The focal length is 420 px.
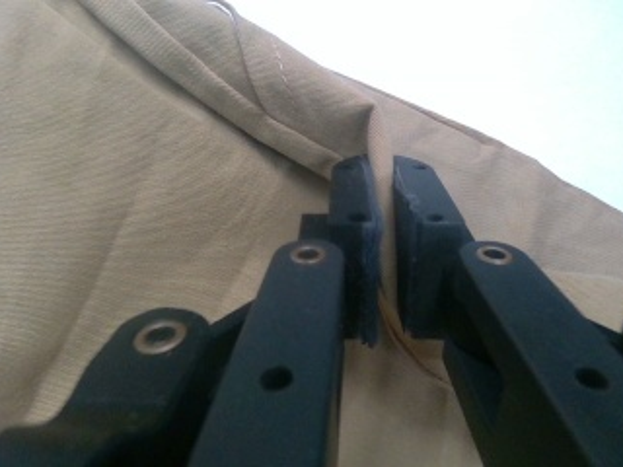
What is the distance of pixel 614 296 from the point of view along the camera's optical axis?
13.9cm

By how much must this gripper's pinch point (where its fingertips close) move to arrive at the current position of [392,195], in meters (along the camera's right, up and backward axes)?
(0.001, 0.016, 0.003)

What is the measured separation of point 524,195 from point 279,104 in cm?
9.8

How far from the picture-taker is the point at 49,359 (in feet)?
0.38

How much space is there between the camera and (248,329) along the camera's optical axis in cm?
6.3

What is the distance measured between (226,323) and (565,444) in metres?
0.05

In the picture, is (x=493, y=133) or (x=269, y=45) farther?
(x=493, y=133)

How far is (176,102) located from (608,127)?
0.609 feet

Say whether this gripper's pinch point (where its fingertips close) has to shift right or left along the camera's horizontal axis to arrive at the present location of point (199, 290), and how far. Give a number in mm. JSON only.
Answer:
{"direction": "left", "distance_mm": 53}

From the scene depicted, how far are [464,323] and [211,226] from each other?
0.08 m

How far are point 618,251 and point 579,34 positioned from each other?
123mm

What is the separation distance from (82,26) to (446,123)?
136 mm

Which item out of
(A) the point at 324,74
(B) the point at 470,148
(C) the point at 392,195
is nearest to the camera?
(C) the point at 392,195

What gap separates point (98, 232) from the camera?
12.6 centimetres

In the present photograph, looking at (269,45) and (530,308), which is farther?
(269,45)

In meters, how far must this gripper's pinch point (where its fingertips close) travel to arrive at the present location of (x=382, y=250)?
0.01

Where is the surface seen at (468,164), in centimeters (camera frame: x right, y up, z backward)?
(6.0, 2.6, -15.6)

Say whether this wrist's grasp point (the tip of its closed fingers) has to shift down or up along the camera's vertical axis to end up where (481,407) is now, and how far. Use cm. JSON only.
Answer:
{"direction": "down", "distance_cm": 2.3}

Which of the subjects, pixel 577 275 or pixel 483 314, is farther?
pixel 577 275

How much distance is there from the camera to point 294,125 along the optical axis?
0.458 ft

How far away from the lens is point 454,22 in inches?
7.63

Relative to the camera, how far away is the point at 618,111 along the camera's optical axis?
0.19m

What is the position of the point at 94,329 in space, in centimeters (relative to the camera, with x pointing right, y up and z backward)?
(-5.8, -2.6, -11.8)

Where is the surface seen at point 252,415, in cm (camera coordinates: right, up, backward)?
(-0.7, -2.1, -5.0)

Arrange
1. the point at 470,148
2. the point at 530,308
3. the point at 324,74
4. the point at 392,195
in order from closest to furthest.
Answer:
the point at 530,308
the point at 392,195
the point at 324,74
the point at 470,148

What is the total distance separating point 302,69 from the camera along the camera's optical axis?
0.439ft

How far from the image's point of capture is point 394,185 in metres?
0.11
